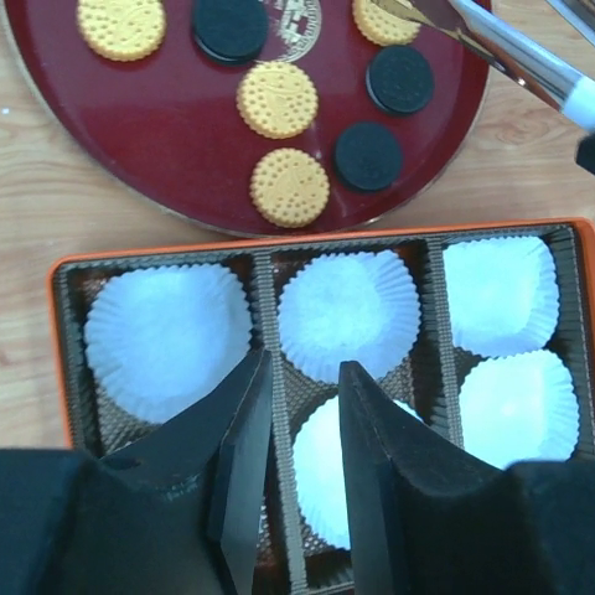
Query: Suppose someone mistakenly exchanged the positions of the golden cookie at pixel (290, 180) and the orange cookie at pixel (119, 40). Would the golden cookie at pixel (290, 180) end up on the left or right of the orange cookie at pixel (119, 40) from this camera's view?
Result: left
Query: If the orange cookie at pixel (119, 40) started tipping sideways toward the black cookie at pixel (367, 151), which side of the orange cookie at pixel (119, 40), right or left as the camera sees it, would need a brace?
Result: right
